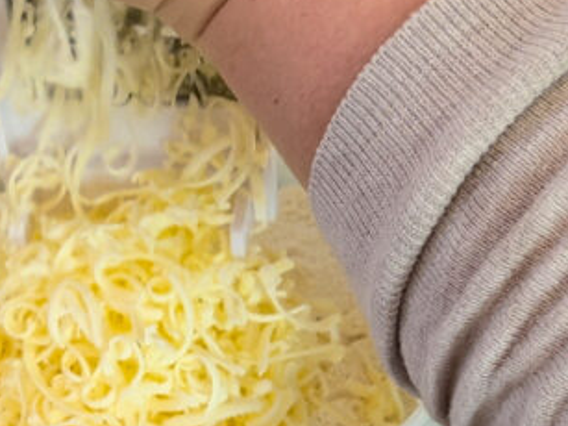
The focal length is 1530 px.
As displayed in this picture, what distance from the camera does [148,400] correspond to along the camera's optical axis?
2.67ft

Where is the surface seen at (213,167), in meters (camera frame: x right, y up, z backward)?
(-0.04, 0.02, -0.83)

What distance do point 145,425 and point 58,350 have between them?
0.21 feet

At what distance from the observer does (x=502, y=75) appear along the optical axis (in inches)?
17.4

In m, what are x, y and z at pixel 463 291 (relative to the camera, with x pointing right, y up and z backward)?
(0.05, -0.02, -0.45)

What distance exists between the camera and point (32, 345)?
32.4 inches

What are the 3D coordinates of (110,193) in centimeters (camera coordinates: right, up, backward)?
(-10, 1, -85)

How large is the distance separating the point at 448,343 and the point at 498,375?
17mm

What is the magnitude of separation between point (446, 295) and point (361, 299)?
0.15 ft

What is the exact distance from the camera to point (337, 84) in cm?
48

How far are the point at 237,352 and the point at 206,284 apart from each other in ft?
0.14

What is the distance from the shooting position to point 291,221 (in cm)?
94

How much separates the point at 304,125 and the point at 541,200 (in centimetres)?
9

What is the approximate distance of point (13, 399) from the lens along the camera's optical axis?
821mm

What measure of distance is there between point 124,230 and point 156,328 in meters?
0.06

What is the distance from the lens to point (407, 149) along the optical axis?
1.49 ft

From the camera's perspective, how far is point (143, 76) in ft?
2.55

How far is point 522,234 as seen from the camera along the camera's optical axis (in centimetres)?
44
